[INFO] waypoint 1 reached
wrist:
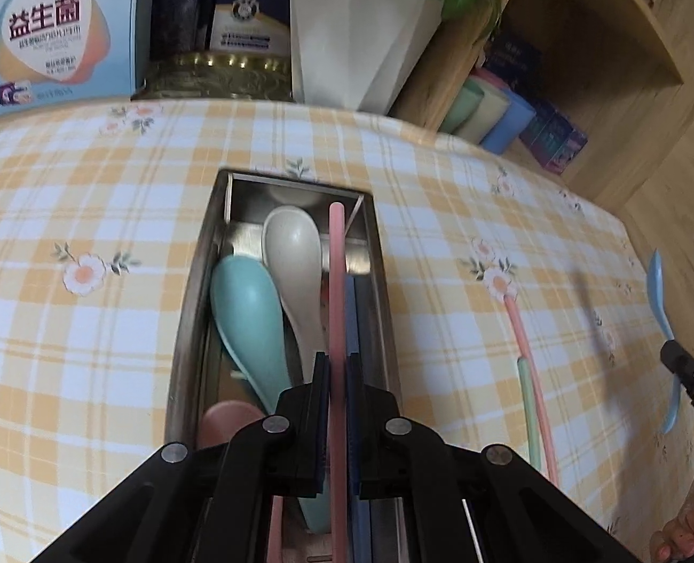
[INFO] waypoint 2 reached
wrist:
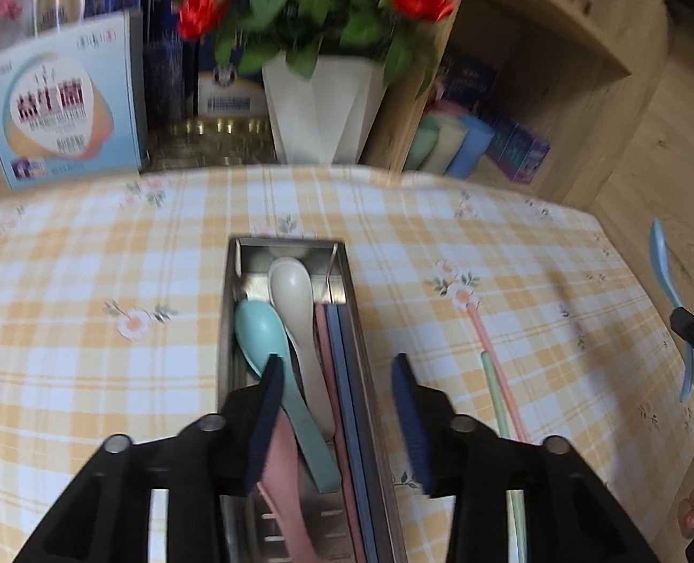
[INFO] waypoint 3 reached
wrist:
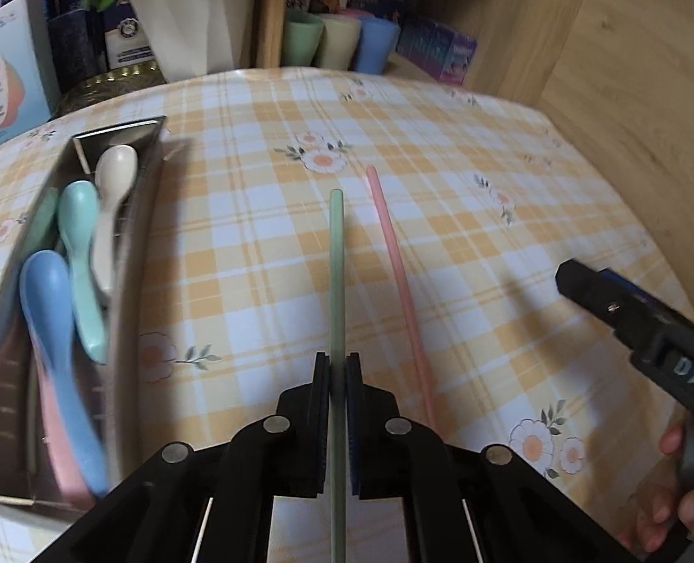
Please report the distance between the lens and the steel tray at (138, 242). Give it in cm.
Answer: From the viewpoint of this photo, the steel tray at (138, 242) is 16.5 centimeters away.
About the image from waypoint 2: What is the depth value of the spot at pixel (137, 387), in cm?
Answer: The spot at pixel (137, 387) appears at a camera distance of 19.3 centimeters.
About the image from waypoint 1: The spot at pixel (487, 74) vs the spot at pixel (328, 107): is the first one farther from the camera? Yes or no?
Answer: Yes
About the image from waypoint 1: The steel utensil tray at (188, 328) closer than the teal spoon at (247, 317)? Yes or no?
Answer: Yes
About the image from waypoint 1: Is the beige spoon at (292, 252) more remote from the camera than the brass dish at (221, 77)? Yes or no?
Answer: No
